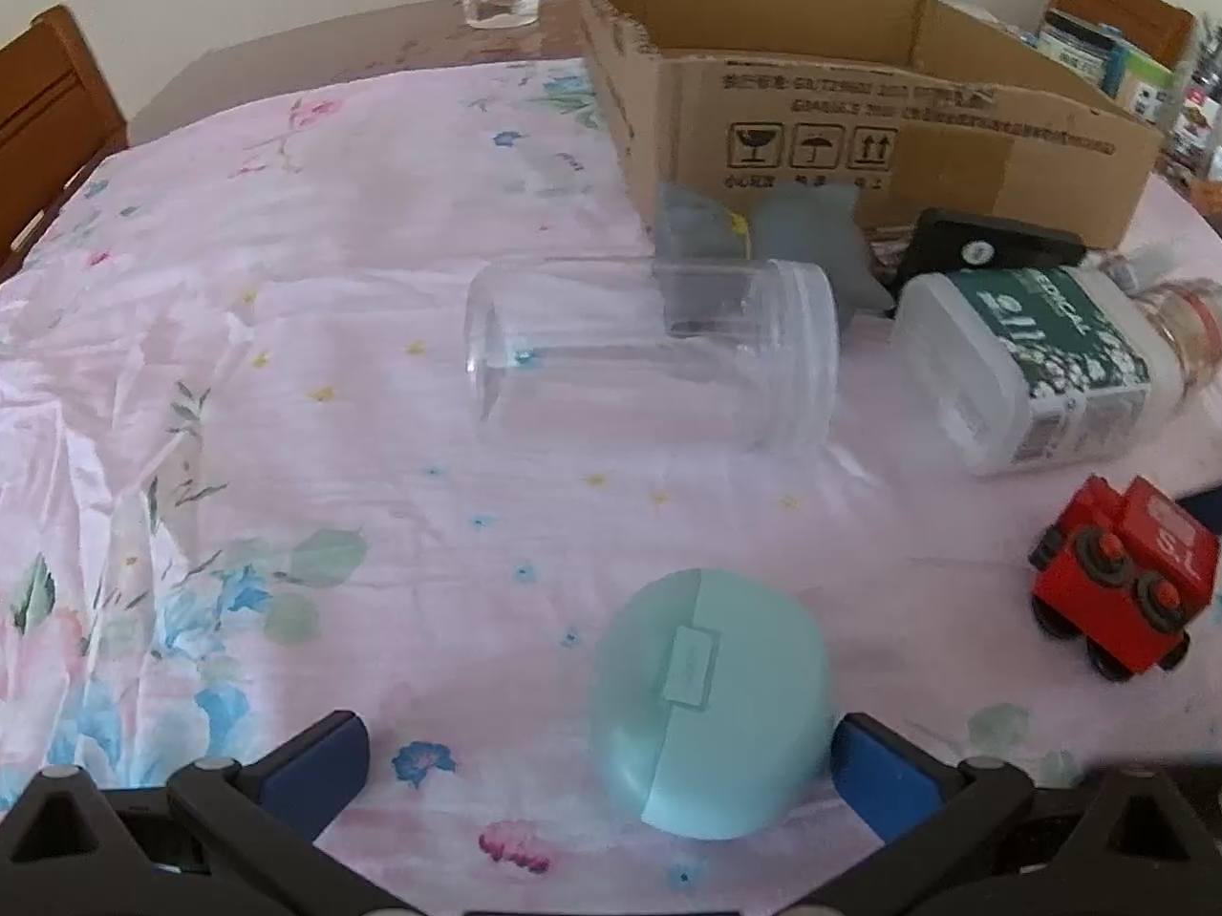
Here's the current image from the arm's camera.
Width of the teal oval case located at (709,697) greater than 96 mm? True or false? false
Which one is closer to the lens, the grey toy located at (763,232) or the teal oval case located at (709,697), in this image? the teal oval case
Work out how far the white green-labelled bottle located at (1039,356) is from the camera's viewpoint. ~164 mm
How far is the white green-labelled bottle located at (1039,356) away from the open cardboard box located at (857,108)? ~117 mm
